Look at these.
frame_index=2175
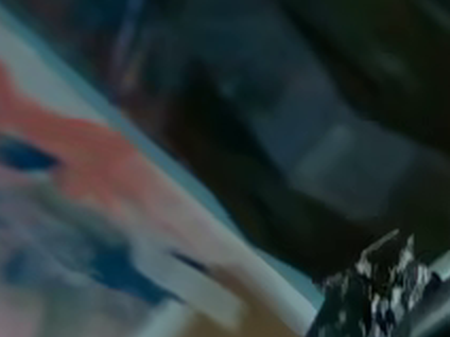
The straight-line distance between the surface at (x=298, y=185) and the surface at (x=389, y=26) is 499 mm.
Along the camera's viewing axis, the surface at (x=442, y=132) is 1369 mm out.
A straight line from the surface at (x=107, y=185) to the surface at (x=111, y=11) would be 346 mm long.
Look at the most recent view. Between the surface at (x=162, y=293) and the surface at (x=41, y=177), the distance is 259 mm.
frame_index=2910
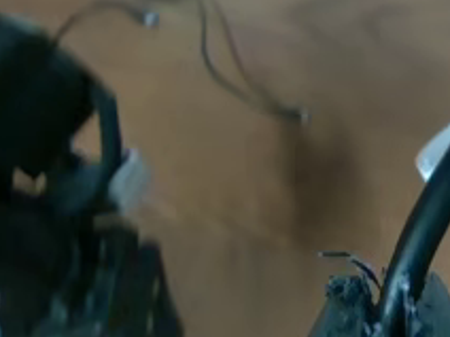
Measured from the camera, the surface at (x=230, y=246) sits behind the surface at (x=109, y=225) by 222 mm.
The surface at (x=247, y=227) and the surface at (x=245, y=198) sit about 31 mm from each other.
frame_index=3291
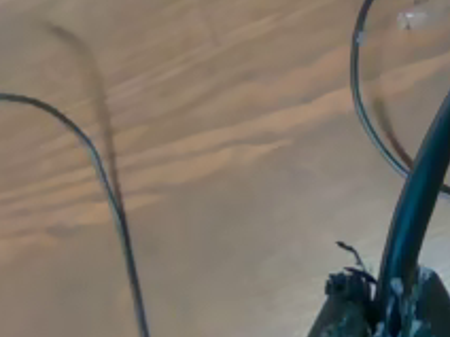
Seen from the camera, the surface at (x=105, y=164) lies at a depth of 542 mm.
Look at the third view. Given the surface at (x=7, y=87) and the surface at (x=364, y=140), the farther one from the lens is the surface at (x=7, y=87).
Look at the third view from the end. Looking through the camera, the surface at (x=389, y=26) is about 1347 mm away.
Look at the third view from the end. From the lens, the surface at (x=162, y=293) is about 1097 mm away.
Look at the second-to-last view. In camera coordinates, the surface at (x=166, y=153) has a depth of 730 mm.
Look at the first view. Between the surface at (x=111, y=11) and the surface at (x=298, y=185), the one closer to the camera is the surface at (x=298, y=185).
